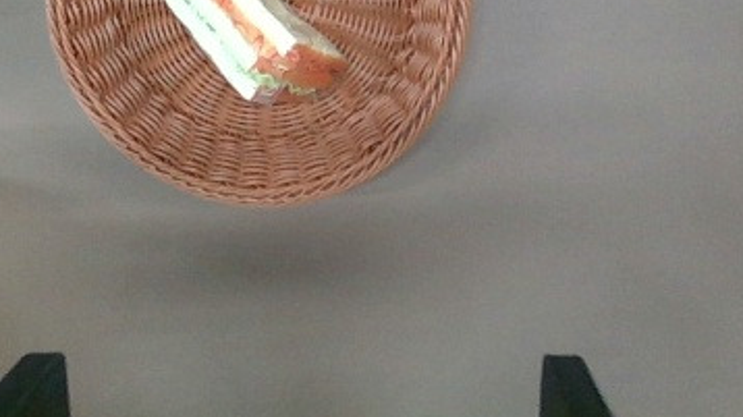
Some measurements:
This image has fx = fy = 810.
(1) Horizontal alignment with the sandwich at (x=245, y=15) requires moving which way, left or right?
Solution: Left.
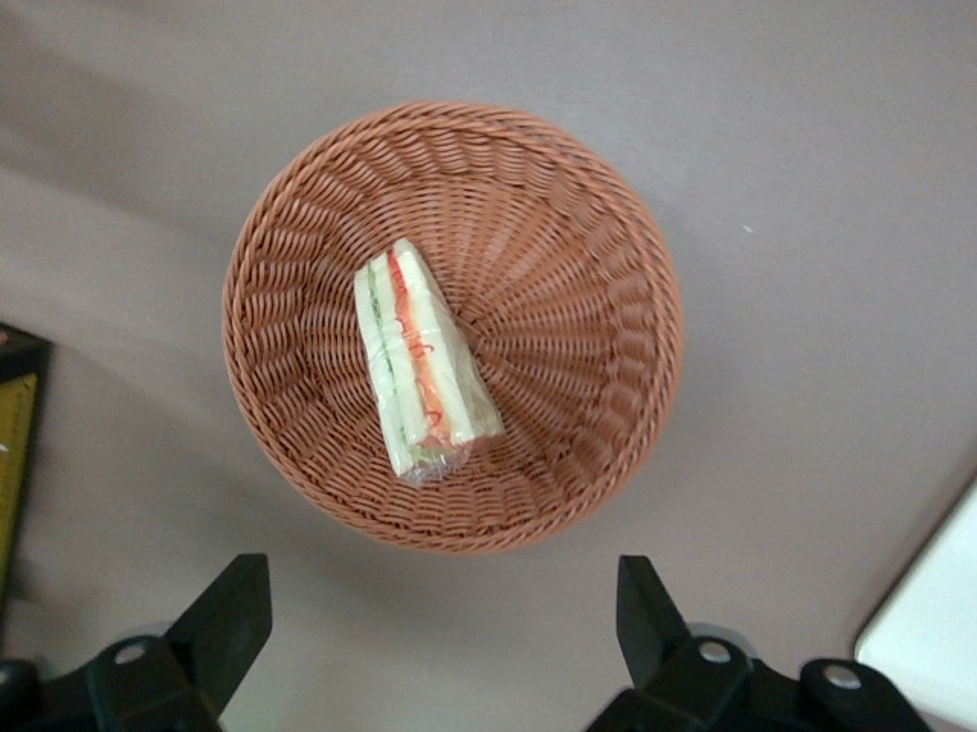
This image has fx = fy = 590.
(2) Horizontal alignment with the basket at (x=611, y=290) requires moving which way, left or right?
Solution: Right.
